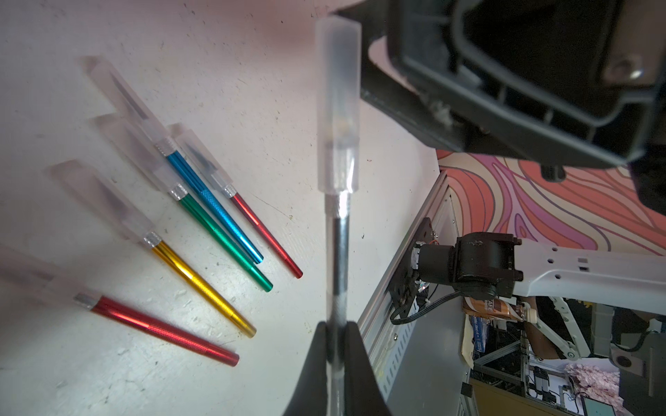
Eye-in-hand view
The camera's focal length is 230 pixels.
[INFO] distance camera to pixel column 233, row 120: 176 millimeters.
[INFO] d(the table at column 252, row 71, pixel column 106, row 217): 138 millimeters.
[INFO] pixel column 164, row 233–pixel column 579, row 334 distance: 1443 millimeters.
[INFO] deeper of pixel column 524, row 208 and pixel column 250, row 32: Pixel column 524, row 208.
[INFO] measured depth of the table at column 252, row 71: 189 millimeters.
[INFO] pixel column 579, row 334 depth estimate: 941 millimeters.
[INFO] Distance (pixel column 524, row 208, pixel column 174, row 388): 698 millimeters.
